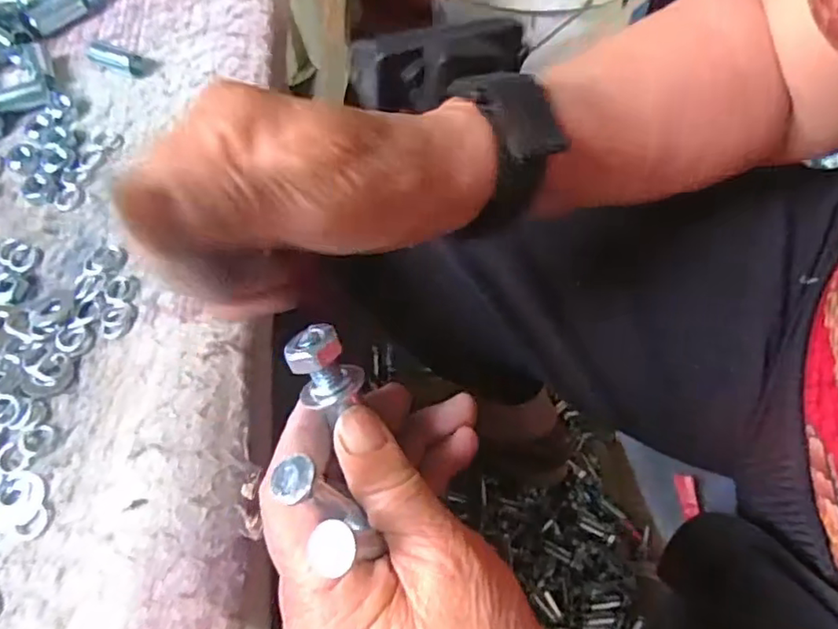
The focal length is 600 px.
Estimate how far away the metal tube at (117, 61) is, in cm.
35.6
